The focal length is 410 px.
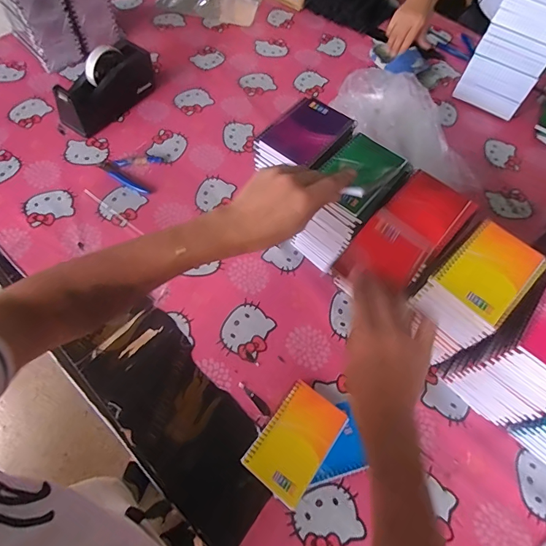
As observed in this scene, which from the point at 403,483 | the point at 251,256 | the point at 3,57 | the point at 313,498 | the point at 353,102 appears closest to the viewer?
the point at 403,483

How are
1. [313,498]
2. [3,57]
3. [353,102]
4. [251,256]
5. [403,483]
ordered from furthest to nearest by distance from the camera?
[3,57]
[353,102]
[251,256]
[313,498]
[403,483]

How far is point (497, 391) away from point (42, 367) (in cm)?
137.4

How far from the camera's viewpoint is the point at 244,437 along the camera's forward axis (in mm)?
573

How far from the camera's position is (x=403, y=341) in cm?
40.3

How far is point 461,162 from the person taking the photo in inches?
27.65

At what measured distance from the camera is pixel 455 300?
0.499 metres

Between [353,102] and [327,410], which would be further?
[353,102]

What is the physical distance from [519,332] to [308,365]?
0.900ft

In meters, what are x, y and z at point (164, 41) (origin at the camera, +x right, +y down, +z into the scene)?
(-0.277, -0.590, 0.962)

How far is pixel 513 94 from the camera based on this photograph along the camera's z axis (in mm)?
855

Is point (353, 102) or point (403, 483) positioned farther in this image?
point (353, 102)

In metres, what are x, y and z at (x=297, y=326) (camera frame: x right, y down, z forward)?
(0.037, 0.079, 0.645)

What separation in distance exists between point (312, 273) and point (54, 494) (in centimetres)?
48.0

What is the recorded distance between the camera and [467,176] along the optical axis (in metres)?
0.712

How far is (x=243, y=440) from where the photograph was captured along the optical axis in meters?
0.571

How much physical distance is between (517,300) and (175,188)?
1.839ft

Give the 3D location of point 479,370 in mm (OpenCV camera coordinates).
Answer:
(264, 121, 553)

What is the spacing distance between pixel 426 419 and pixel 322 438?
0.154 m

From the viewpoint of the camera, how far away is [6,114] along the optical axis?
787 mm

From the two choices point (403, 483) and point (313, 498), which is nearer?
point (403, 483)

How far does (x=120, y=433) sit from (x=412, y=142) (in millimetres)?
653

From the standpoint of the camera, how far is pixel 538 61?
79.6 centimetres
